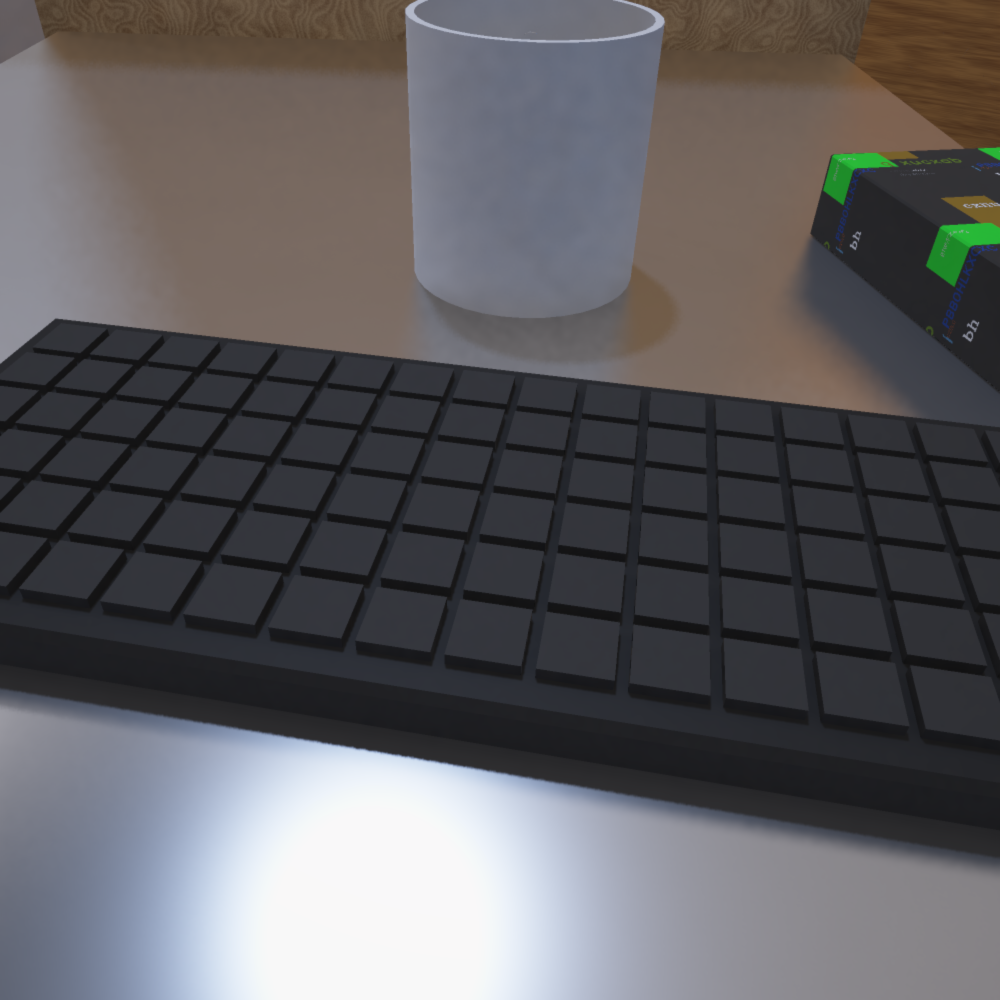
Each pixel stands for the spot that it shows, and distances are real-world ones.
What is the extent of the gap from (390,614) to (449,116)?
7.35 inches

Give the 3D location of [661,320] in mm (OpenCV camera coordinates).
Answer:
(62, -68, 329)

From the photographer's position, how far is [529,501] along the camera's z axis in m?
0.22

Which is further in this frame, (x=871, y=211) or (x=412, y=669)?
(x=871, y=211)

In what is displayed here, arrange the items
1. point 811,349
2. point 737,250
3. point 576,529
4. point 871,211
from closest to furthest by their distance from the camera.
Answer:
1. point 576,529
2. point 811,349
3. point 871,211
4. point 737,250

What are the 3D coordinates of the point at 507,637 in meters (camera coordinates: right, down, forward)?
(0.002, 0.029, 0.182)

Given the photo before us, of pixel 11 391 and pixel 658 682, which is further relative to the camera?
pixel 11 391

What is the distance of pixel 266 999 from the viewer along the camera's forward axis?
0.14 m

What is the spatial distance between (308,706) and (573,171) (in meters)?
0.20

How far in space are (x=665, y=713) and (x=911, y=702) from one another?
0.05 meters

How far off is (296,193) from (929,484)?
1.049ft

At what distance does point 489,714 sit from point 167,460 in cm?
11.3

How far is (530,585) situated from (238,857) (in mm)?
80

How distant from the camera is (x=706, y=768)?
0.560ft

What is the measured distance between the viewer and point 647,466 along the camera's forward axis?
0.762 ft

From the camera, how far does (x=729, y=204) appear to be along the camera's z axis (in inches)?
16.73

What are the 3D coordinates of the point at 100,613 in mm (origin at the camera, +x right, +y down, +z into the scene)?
(-87, 25, 188)

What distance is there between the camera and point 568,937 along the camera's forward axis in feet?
0.49

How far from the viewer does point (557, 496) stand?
0.22 metres

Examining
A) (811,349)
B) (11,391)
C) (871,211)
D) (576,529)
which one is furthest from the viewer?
(871,211)

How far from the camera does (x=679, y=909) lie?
155 millimetres

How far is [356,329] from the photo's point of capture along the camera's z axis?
31.7 centimetres

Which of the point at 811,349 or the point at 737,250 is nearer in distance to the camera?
the point at 811,349
